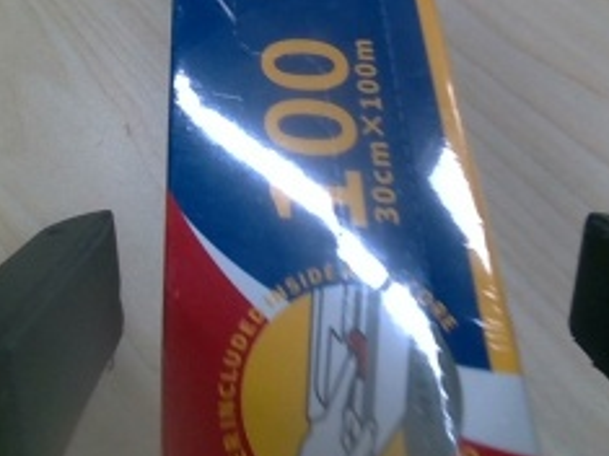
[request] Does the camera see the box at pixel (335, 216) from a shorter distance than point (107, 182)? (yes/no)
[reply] Yes.
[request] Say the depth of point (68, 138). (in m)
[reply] The depth is 0.149 meters.
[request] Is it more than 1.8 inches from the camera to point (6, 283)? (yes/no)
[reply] Yes.
